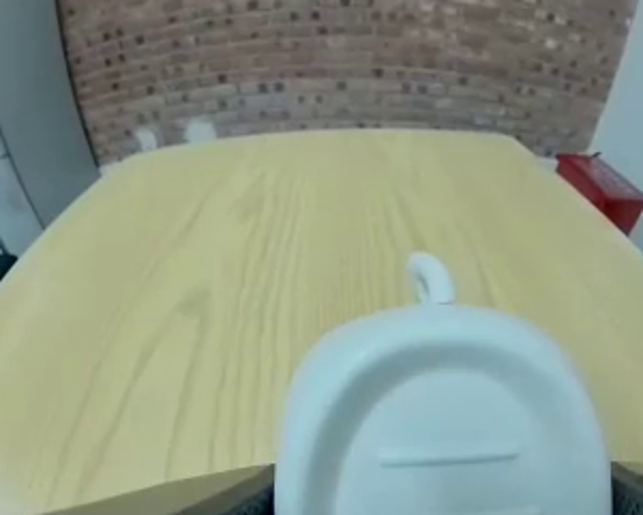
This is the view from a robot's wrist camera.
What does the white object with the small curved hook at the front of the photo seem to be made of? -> It seems to be made of smooth white plastic.
Check if the table located at (245, 282) is closer to camera than point (631, 35). -> Yes
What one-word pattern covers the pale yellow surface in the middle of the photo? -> Woodgrain
I want to know how far the spot located at (442, 496) is from the table located at (245, 282). (Unit: centimetres) -> 19.5
Check whether the distance from the camera to the spot located at (442, 496) is below 2.4 cm. -> No
which is deeper point (303, 475) or point (494, 249) -> point (494, 249)
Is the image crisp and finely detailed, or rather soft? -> The image is rather soft, with slightly blurry details.
